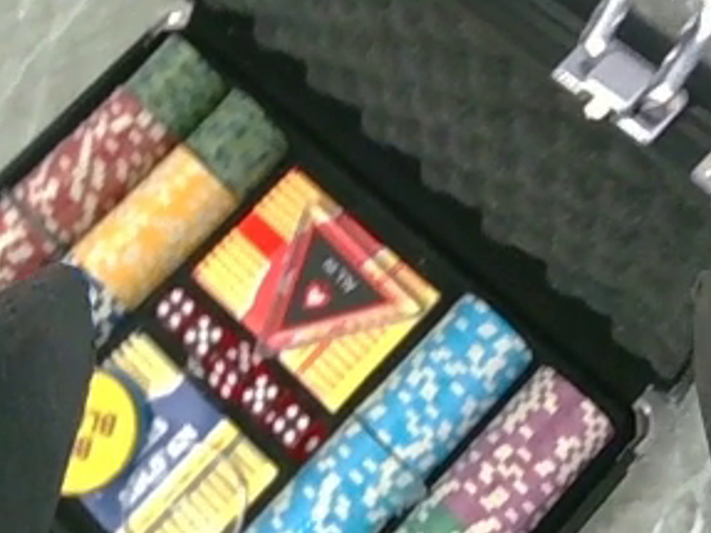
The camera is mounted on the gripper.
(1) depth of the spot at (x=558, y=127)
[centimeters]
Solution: approximately 30.6 centimeters
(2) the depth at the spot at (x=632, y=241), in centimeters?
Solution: approximately 33.7 centimeters
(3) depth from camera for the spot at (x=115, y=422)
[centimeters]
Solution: approximately 46.1 centimeters
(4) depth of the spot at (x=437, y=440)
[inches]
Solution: approximately 17.0 inches
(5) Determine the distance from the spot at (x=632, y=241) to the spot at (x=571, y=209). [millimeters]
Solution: approximately 28 millimeters
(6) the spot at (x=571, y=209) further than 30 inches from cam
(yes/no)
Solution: no
